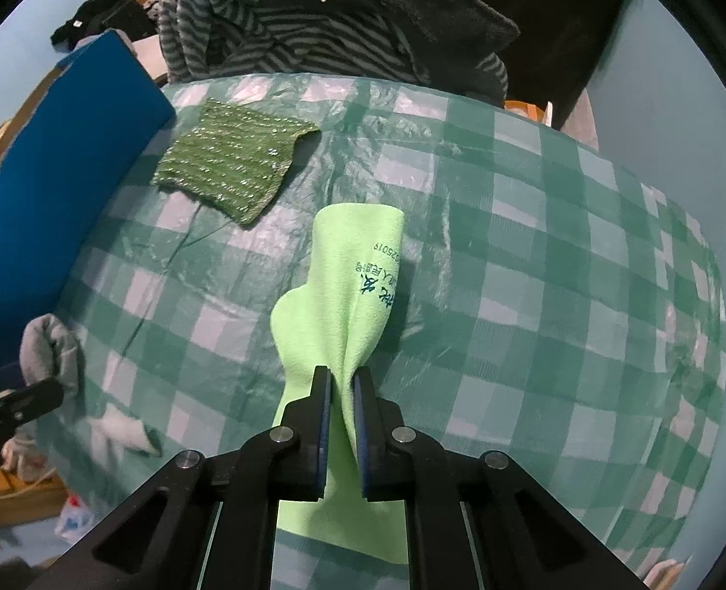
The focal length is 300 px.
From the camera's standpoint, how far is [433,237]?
0.151m

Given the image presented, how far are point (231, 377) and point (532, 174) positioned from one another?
211mm

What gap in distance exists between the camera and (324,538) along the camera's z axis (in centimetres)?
11.4

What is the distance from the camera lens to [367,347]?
0.126m

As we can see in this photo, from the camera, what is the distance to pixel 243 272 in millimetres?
153

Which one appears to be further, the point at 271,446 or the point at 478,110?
the point at 478,110

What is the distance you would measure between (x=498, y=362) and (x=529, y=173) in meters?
0.118

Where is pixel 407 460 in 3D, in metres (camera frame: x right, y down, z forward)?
(0.012, 0.044, 0.071)

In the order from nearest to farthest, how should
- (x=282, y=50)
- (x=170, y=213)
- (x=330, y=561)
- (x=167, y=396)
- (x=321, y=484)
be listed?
1. (x=321, y=484)
2. (x=330, y=561)
3. (x=167, y=396)
4. (x=170, y=213)
5. (x=282, y=50)

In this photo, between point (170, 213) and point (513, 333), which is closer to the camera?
point (513, 333)

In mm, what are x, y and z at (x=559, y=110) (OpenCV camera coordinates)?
(636, -580, 674)

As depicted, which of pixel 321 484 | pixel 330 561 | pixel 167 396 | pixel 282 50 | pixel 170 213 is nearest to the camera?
pixel 321 484

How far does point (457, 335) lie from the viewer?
0.139m

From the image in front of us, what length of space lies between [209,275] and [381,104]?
0.517ft

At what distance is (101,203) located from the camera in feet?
0.573

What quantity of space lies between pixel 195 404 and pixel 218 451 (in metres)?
0.028

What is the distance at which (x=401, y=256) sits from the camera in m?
0.150

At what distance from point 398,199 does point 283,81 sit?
5.83 inches

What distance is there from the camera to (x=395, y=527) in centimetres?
11.4

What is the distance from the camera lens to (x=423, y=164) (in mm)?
163

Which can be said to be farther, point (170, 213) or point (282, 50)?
point (282, 50)

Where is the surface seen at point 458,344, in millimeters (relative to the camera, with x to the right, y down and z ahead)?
(46, 23, 138)

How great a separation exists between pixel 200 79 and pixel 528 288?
1.654ft
